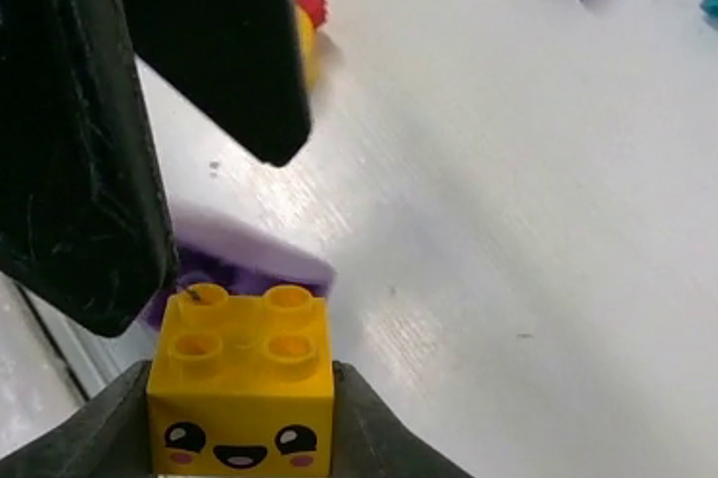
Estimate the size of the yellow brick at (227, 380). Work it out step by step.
Actual size ≈ 3.1 cm
Edges: (150, 379), (333, 383)
Size in pixels = √((333 − 150)² + (383 − 379)²) = 183 px
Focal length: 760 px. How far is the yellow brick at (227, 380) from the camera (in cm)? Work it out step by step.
Depth = focal length × actual size ÷ size in pixels = 760 × 3.1 ÷ 183 = 12.9 cm
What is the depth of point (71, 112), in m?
0.079
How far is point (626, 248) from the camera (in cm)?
31.9
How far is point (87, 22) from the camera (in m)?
0.076
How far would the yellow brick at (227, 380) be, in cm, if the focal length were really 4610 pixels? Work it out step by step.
Depth = focal length × actual size ÷ size in pixels = 4610 × 3.1 ÷ 183 = 78.1 cm
